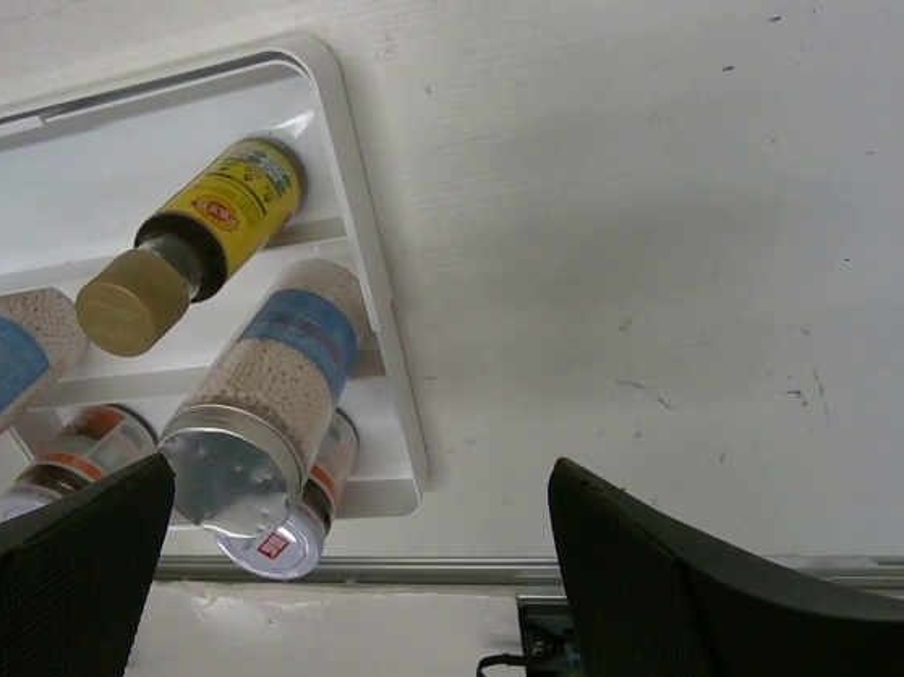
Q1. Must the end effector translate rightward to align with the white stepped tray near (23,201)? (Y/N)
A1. N.

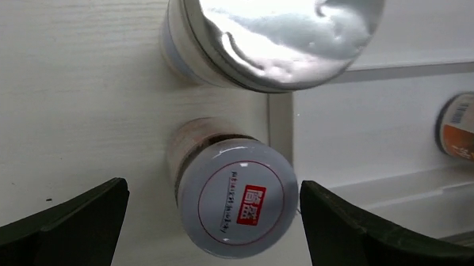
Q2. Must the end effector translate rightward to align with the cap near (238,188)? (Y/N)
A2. Y.

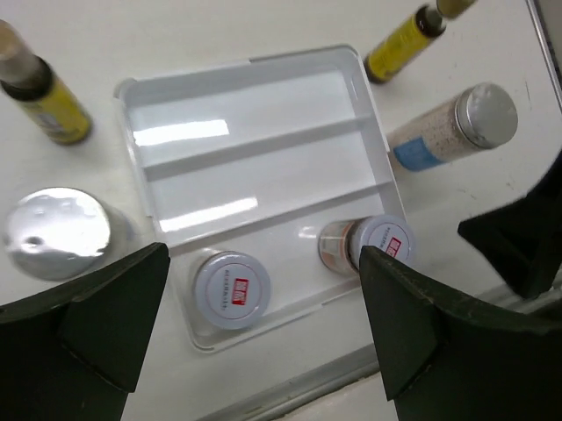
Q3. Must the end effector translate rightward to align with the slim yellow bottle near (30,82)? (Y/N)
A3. N.

